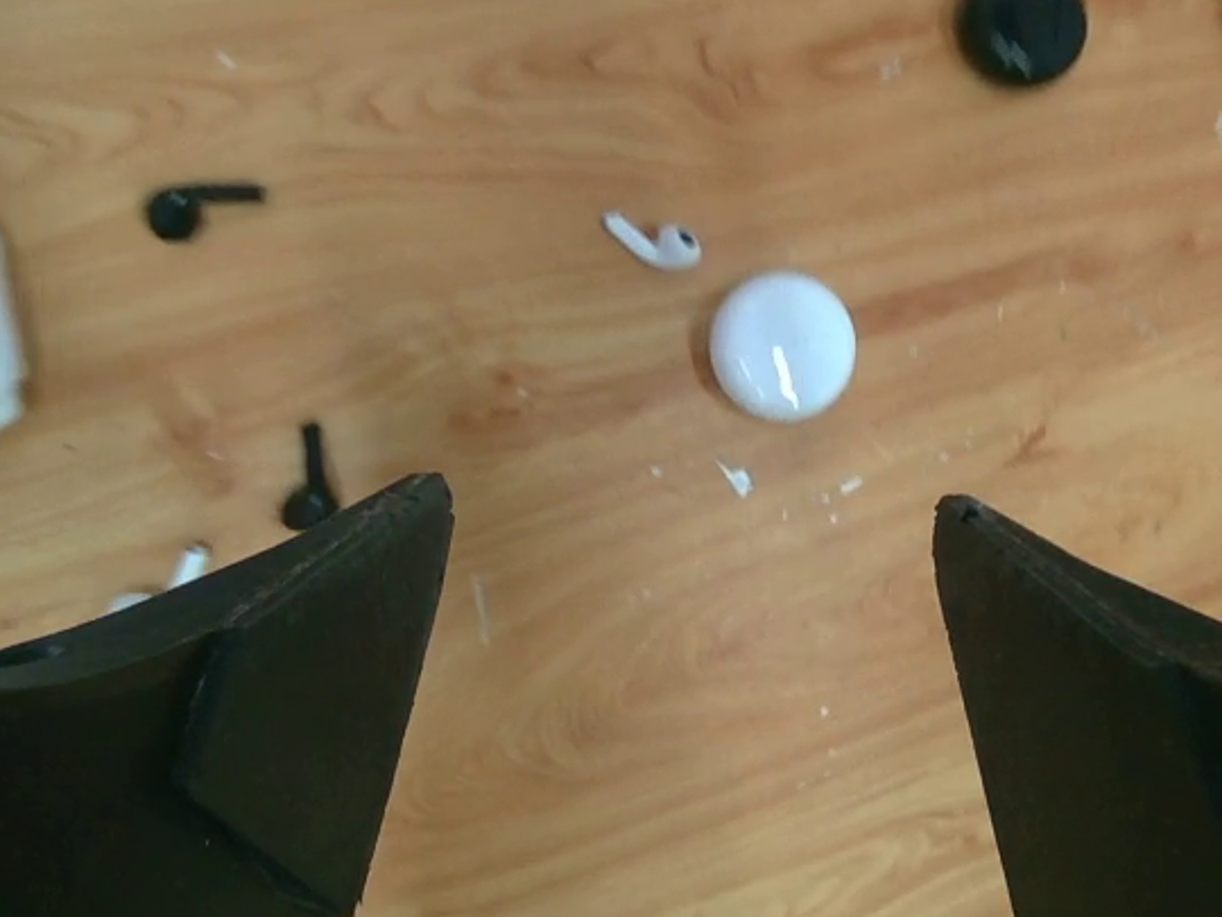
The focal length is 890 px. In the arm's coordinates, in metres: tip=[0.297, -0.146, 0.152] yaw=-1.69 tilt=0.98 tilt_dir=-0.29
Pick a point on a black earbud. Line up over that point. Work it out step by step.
Black earbud: at (173, 209)
Going straight down, the gripper lands at: (581, 483)
Gap right in the image: about -0.123 m
Gap up in the image: about 0.076 m
Image right, in the arm's axes = (cos(yaw), sin(yaw)) = (cos(-1.69), sin(-1.69)) = (-0.119, -0.993)
Image up, in the arm's axes = (-sin(yaw), cos(yaw)) = (0.993, -0.119)
Move = gap right * image right + gap up * image up = -0.123 * (-0.119, -0.993) + 0.076 * (0.993, -0.119) = (0.090, 0.113) m
New position = tip + move = (0.297, -0.146) + (0.090, 0.113) = (0.387, -0.033) m
Length of the move = sqrt(0.090^2 + 0.113^2) = 0.144 m
Lined up before the move (within 0.02 m)? 0.144 >= 0.02, so no
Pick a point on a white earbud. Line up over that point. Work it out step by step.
White earbud: at (670, 250)
Going straight down, the gripper lands at: (581, 483)
Gap right in the image: about 0.025 m
Gap up in the image: about 0.077 m
Image right, in the arm's axes = (cos(yaw), sin(yaw)) = (cos(-1.69), sin(-1.69)) = (-0.119, -0.993)
Image up, in the arm's axes = (-sin(yaw), cos(yaw)) = (0.993, -0.119)
Move = gap right * image right + gap up * image up = 0.025 * (-0.119, -0.993) + 0.077 * (0.993, -0.119) = (0.073, -0.034) m
New position = tip + move = (0.297, -0.146) + (0.073, -0.034) = (0.370, -0.180) m
Length of the move = sqrt(0.073^2 + (-0.034)^2) = 0.081 m
Lined up before the move (within 0.02 m)? 0.081 >= 0.02, so no
